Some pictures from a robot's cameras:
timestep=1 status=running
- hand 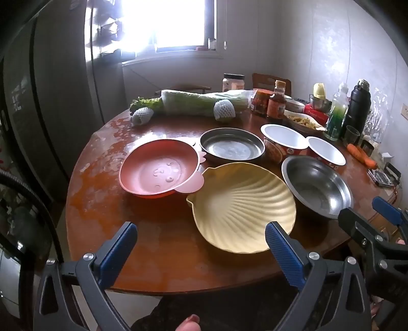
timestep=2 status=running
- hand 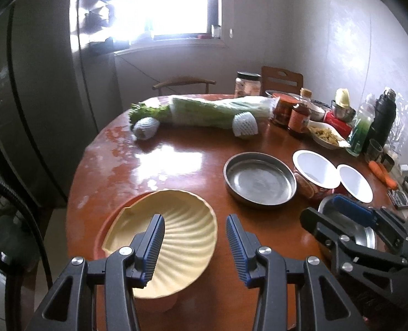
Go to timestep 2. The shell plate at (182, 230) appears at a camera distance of 0.20 meters.
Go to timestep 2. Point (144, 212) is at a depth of 0.23 meters.
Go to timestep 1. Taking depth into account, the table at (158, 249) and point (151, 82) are 1.45 meters apart.
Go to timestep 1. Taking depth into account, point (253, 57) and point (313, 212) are 1.59 meters apart.
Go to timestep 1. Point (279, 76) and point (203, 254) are 1.76 meters apart.
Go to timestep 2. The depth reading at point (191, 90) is 1.30 meters.
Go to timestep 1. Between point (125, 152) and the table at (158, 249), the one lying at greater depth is point (125, 152).
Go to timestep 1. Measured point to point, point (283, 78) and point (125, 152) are 1.62 meters apart.
